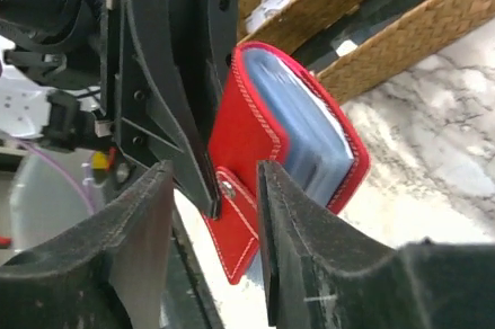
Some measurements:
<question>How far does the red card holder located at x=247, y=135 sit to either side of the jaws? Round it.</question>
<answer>Right 1 centimetre</answer>
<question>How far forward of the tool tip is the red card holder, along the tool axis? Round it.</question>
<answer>3 centimetres</answer>
